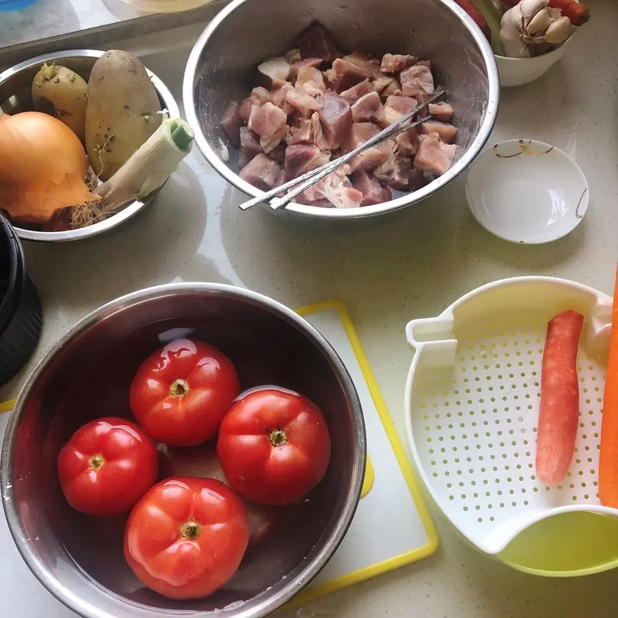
Query: Which one is farther, camera-wise: the spot at pixel (x=413, y=262) or the red tomato located at (x=186, y=537)?
Result: the spot at pixel (x=413, y=262)
Query: What depth would a depth sensor at the camera report for the potato located at (x=119, y=111)?
Result: 717 millimetres
Query: Report the depth value at the spot at pixel (x=398, y=471).
Result: 697 millimetres
Query: Distance of the white saucer located at (x=526, y=191) from the lens?
Result: 777 millimetres
Query: the depth at the metal chopstick located at (x=338, y=161)?
Result: 723 millimetres
Query: What's the distance from my viewpoint to the spot at pixel (x=498, y=379)?
Result: 719 millimetres
Query: Depth to the spot at pixel (x=301, y=160), please.
Result: 736 millimetres
